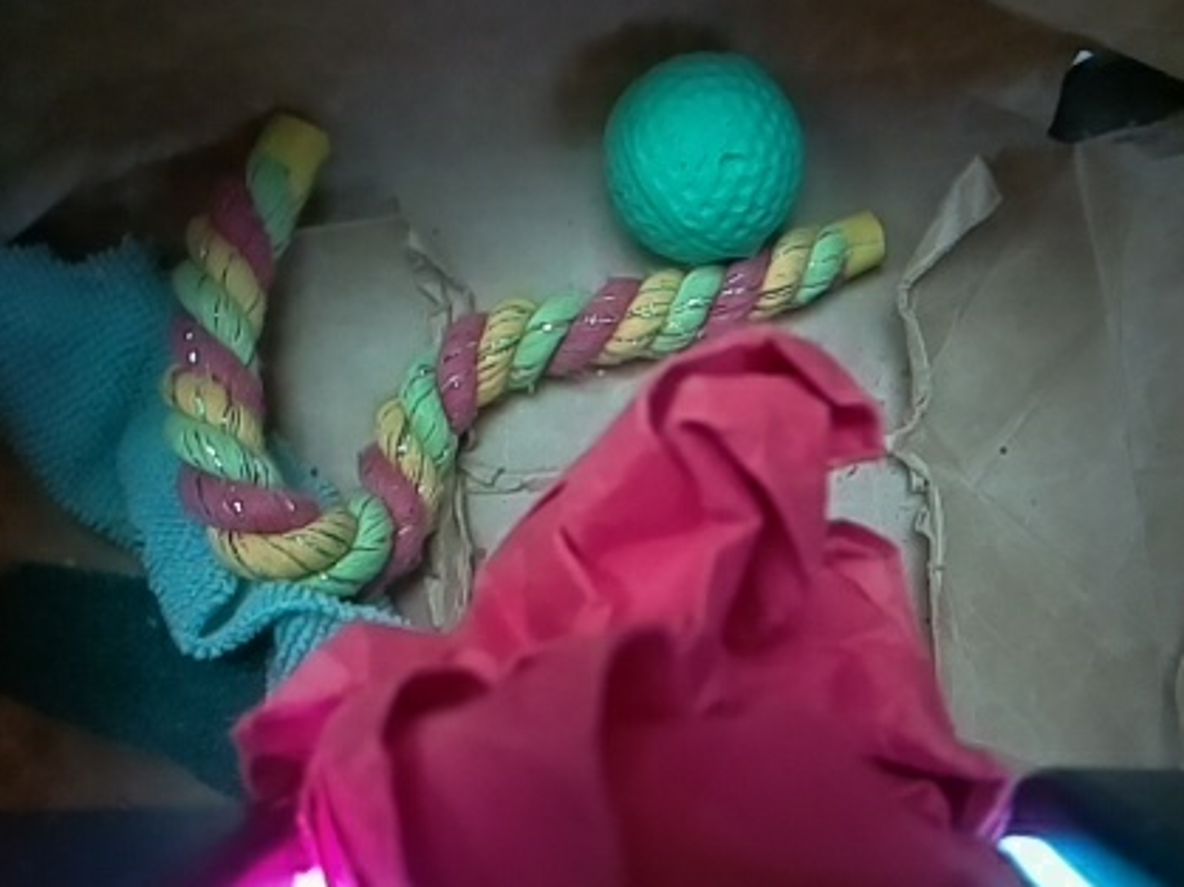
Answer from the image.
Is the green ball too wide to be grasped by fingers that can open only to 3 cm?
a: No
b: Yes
b

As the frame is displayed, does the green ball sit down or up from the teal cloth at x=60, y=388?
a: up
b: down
a

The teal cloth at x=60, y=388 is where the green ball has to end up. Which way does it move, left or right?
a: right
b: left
b

